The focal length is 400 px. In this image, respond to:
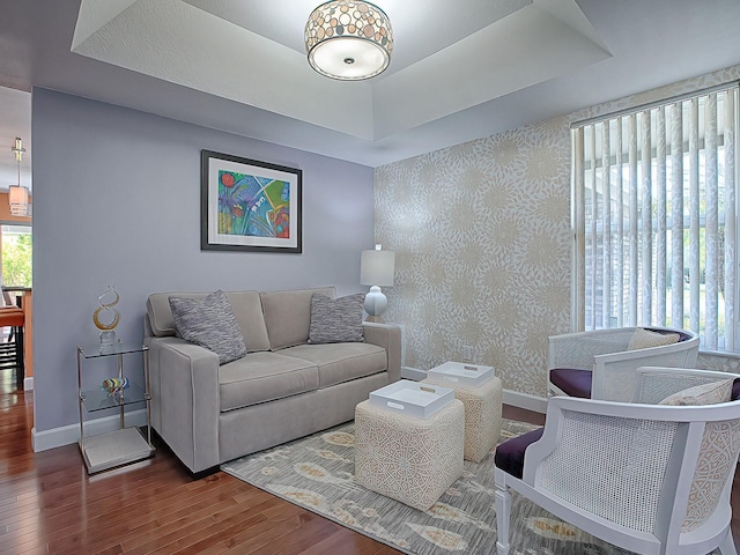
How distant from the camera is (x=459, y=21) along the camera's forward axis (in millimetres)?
2514

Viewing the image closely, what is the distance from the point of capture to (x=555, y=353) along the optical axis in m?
2.74

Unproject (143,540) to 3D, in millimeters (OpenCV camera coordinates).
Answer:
(-969, 1127, 1730)

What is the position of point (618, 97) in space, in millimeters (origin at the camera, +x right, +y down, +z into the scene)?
(1731, -1255, 2818)

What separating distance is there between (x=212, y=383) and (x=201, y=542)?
2.47 feet

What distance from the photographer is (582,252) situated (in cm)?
310

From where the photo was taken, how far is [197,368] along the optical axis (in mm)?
2154

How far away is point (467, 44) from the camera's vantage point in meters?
2.80

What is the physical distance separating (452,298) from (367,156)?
1.72 metres

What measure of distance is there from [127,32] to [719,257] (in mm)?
3708

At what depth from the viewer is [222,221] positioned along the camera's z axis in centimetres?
340

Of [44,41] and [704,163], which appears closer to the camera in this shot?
[44,41]

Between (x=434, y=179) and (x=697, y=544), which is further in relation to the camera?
(x=434, y=179)

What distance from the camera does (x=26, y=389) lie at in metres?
3.83

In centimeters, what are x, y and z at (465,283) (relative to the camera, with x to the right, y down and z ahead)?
(89, 6, 378)

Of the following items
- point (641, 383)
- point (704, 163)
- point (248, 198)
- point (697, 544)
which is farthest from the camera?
point (248, 198)

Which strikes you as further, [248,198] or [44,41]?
[248,198]

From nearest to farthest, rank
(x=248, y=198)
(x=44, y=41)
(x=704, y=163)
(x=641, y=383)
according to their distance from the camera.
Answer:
1. (x=641, y=383)
2. (x=44, y=41)
3. (x=704, y=163)
4. (x=248, y=198)

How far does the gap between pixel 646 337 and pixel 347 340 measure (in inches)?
83.4

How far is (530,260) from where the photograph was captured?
3.32 m

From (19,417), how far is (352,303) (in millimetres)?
2749

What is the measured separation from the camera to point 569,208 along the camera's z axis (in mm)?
3092

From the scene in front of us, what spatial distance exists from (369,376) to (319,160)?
227 cm
